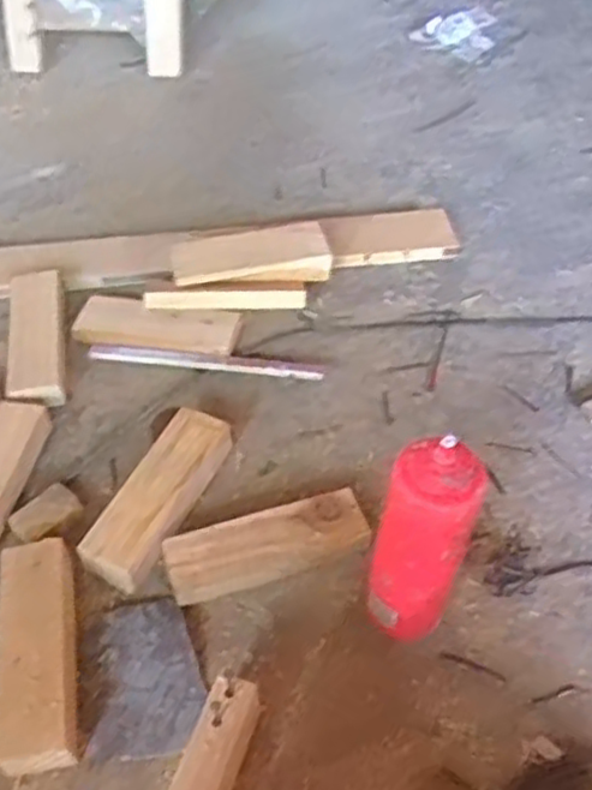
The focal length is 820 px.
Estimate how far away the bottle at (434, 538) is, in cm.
65.6
